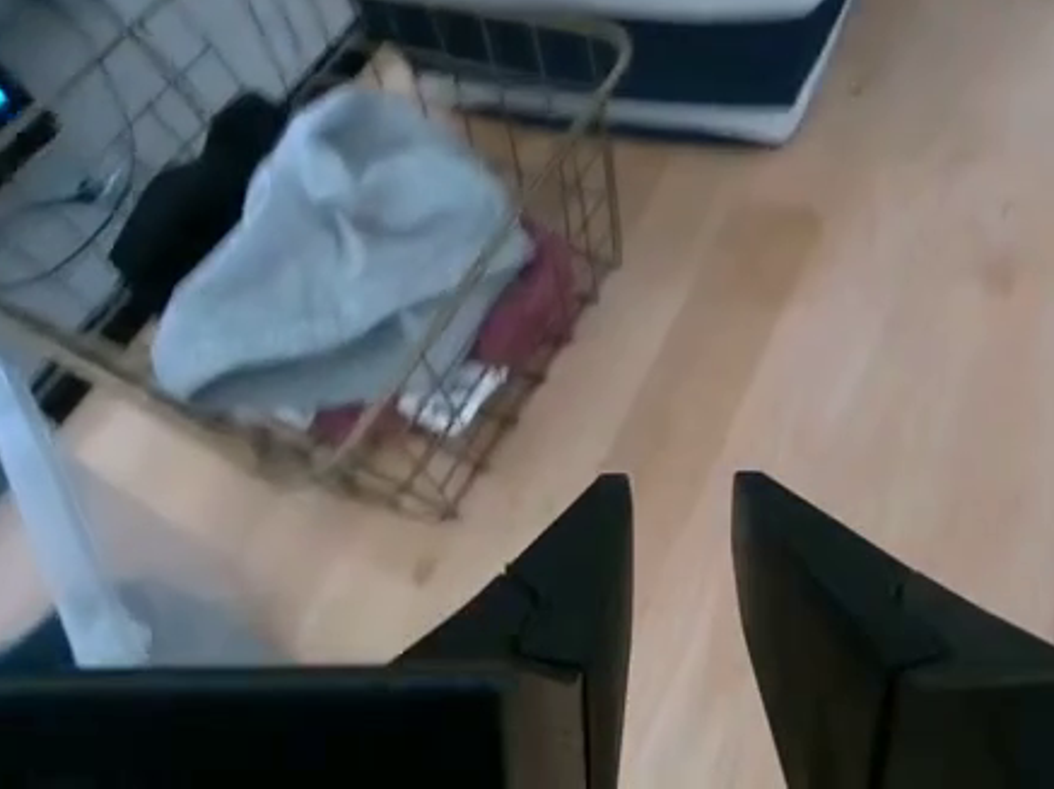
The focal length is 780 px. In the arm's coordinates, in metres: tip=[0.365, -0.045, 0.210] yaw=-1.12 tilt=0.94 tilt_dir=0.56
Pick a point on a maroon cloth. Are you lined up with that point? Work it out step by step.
Maroon cloth: at (527, 305)
Spot straight below the gripper: (716, 731)
Error right in the image ≈ -0.072 m
Error up in the image ≈ 0.177 m
Image right, in the arm's axes = (cos(yaw), sin(yaw)) = (cos(-1.12), sin(-1.12)) = (0.436, -0.900)
Image up, in the arm's axes = (-sin(yaw), cos(yaw)) = (0.900, 0.436)
Move = error right · image right + error up · image up = -0.072 · (0.436, -0.900) + 0.177 · (0.900, 0.436) = (0.128, 0.142) m
New position = tip + move = (0.365, -0.045) + (0.128, 0.142) = (0.493, 0.097) m
Length of the move = √(0.128² + 0.142²) = 0.191 m
Lined up (within 0.02 m)? 0.191 ≥ 0.02, so no
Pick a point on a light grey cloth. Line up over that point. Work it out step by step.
Light grey cloth: at (346, 235)
Spot straight below the gripper: (716, 731)
Error right in the image ≈ -0.136 m
Error up in the image ≈ 0.178 m
Image right, in the arm's axes = (cos(yaw), sin(yaw)) = (cos(-1.12), sin(-1.12)) = (0.436, -0.900)
Image up, in the arm's axes = (-sin(yaw), cos(yaw)) = (0.900, 0.436)
Move = error right · image right + error up · image up = -0.136 · (0.436, -0.900) + 0.178 · (0.900, 0.436) = (0.101, 0.200) m
New position = tip + move = (0.365, -0.045) + (0.101, 0.200) = (0.466, 0.155) m
Length of the move = √(0.101² + 0.200²) = 0.224 m
Already lined up (within 0.02 m)? 0.224 ≥ 0.02, so no
